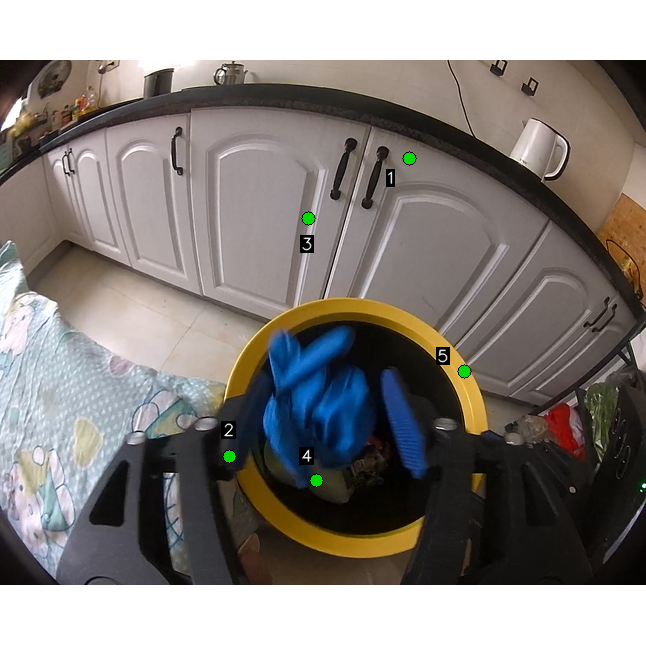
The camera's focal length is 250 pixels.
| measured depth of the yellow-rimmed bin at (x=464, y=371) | 26 centimeters. |
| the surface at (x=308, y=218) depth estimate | 49 centimeters. |
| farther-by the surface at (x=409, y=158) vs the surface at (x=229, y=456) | 28 centimeters. |
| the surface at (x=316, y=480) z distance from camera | 27 centimeters. |
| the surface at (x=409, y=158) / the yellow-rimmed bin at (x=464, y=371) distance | 35 centimeters. |
